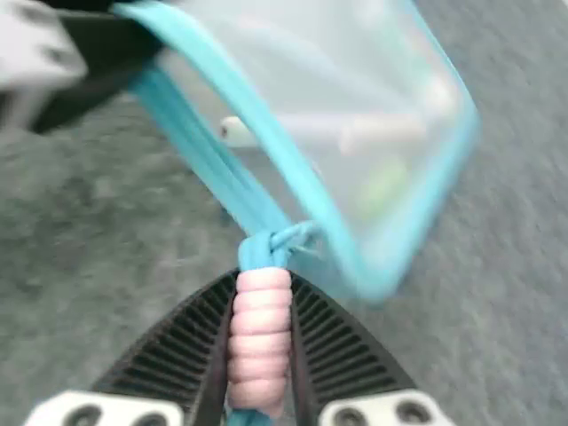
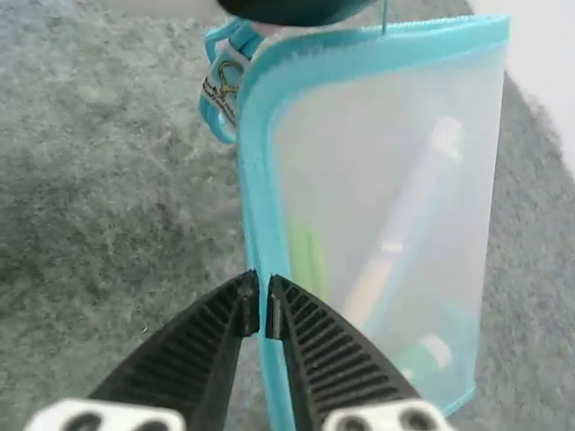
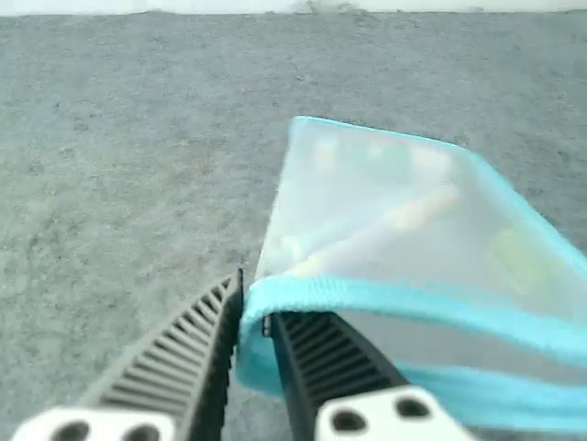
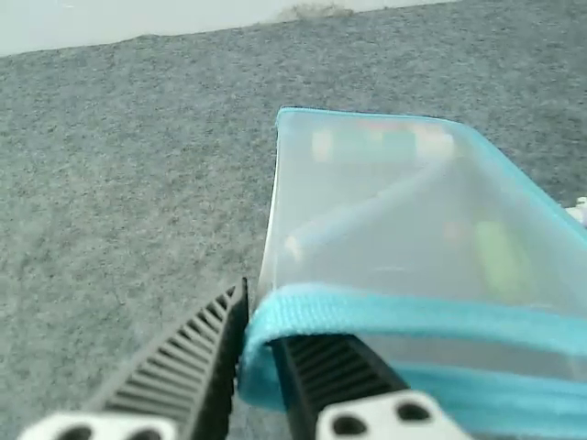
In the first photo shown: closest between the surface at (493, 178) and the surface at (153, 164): the surface at (153, 164)
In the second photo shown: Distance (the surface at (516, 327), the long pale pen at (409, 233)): 122 millimetres
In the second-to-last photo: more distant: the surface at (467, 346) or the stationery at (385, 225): the stationery at (385, 225)
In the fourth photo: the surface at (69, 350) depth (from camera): 195 millimetres
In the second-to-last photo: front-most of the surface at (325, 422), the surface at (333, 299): the surface at (325, 422)
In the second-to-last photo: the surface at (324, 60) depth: 323 millimetres
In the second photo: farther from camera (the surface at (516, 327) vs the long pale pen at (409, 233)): the surface at (516, 327)
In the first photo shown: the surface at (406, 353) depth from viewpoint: 237 millimetres
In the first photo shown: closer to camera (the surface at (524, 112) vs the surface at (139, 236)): the surface at (139, 236)
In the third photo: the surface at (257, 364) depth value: 119 millimetres
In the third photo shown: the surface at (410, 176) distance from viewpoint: 253 millimetres
